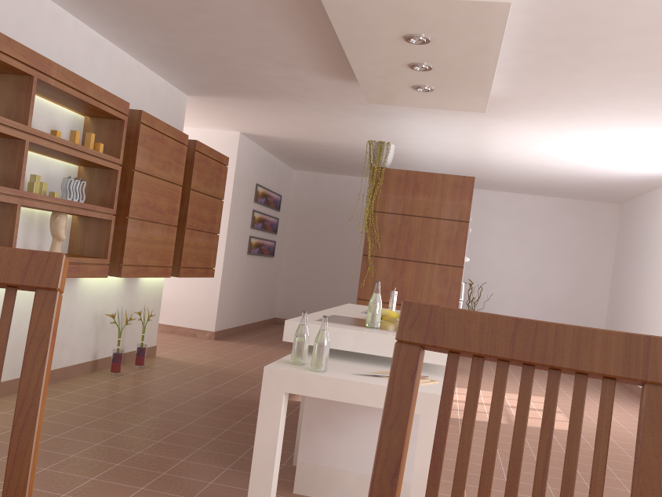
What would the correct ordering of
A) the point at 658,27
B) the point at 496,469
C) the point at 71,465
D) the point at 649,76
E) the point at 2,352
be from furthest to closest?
the point at 649,76
the point at 496,469
the point at 658,27
the point at 71,465
the point at 2,352

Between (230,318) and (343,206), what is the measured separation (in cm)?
314

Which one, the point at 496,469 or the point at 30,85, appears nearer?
the point at 30,85

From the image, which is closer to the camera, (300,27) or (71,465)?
(71,465)

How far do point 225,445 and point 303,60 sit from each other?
2704mm

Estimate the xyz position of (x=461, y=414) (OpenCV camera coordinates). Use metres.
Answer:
(1.07, 1.36, 5.70)

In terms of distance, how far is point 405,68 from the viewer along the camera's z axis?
14.4 ft

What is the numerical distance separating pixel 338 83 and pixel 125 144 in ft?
5.62

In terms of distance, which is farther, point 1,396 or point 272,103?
point 272,103

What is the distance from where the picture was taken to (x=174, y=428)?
410 centimetres

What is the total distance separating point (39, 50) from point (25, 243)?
1190mm

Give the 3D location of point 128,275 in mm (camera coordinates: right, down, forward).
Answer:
(-1471, 199, 5012)

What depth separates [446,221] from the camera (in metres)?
6.17

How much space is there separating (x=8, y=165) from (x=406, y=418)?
11.1 feet

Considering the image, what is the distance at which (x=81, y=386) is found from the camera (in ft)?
16.0

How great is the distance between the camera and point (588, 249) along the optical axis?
10473mm

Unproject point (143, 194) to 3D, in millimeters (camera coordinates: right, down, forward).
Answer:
(-1380, -399, 5111)

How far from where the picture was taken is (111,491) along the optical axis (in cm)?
296

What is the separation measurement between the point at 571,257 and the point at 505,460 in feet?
22.1

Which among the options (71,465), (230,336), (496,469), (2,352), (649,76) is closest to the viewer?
(2,352)

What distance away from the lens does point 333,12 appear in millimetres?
3568

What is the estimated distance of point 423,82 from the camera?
15.2 ft

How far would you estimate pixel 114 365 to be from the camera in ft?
17.7
